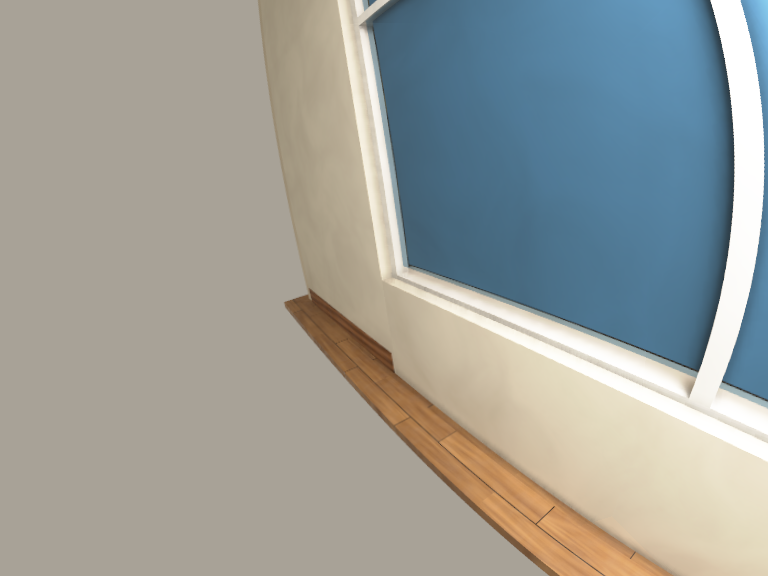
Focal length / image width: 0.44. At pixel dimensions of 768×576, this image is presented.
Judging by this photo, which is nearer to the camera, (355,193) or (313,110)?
(355,193)

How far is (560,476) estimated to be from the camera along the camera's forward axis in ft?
2.624

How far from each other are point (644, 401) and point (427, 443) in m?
0.830

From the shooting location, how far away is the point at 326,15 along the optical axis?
1121 millimetres

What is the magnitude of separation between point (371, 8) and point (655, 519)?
1.814 metres

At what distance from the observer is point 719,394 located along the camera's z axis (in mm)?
438

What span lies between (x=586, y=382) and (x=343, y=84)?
1341 mm

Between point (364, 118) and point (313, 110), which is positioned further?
point (313, 110)

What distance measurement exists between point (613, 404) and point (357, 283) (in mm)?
1317

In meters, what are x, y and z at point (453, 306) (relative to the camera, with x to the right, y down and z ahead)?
(0.233, 0.062, 1.114)

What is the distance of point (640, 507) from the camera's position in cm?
54.7

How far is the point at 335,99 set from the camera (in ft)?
4.273

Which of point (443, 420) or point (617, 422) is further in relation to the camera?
point (443, 420)

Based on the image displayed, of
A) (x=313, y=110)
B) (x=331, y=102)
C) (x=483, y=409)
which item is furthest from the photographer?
(x=313, y=110)

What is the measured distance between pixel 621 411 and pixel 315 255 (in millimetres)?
1982

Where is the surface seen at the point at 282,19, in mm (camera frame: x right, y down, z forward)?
(-622, -1646, 1545)

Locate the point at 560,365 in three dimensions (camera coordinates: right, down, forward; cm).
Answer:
(42.9, 18.8, 72.9)

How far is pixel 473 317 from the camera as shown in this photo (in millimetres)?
1020

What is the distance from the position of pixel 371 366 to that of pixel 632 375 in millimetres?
1314

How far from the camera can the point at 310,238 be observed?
221.9cm

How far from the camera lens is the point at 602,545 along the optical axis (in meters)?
0.619

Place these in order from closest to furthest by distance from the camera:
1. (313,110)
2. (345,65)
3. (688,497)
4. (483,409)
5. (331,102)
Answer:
(688,497) < (483,409) < (345,65) < (331,102) < (313,110)

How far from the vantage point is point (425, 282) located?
4.270 ft
